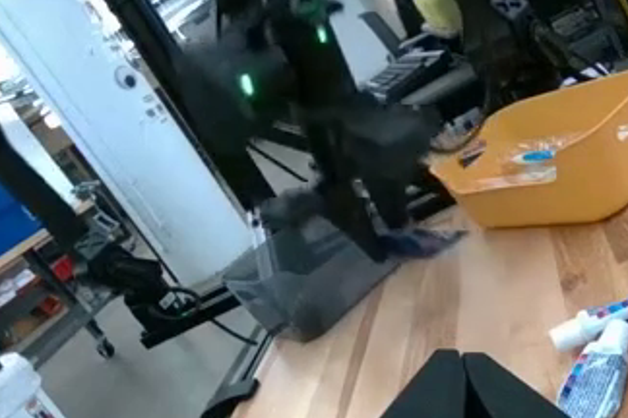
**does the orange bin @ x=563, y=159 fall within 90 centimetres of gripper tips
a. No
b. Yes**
b

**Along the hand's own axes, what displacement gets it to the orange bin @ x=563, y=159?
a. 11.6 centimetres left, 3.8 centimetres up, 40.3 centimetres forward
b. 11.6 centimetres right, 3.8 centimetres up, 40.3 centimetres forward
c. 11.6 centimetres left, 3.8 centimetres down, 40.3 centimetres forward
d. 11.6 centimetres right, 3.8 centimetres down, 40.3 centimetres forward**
d

